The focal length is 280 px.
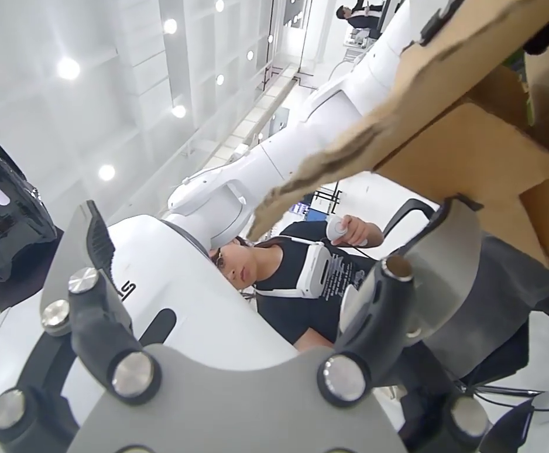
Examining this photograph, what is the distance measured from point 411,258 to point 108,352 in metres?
0.08

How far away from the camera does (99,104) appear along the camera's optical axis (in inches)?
145.89

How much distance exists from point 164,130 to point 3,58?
2.51 m

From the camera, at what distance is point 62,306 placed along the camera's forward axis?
0.07 m

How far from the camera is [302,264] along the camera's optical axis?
854 millimetres

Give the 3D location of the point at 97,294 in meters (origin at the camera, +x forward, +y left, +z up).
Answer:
(0.074, 0.049, -0.019)

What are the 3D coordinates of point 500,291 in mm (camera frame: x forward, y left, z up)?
(564, -426, -125)

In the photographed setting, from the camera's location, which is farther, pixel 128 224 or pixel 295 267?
pixel 295 267

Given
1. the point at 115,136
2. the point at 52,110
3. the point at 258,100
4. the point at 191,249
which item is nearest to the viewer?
the point at 191,249

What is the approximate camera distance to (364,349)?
0.220 feet

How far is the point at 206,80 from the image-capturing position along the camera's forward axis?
5048 millimetres

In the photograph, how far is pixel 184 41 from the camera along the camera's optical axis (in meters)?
4.17

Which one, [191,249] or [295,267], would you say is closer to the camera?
[191,249]

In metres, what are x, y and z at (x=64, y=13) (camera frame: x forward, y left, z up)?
(2.780, 2.610, 2.601)

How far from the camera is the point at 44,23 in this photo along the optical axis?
2.66 metres

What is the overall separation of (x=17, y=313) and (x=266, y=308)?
0.64 m

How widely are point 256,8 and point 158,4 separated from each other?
252.5 centimetres

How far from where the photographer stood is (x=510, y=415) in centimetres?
72.1

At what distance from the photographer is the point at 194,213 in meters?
0.47

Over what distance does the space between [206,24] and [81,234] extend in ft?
18.95

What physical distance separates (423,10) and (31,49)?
4.39 meters

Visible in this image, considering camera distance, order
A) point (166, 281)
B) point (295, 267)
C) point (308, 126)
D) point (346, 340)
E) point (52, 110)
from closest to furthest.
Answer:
point (346, 340), point (166, 281), point (308, 126), point (295, 267), point (52, 110)

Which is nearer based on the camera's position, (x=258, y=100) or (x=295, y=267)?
(x=295, y=267)
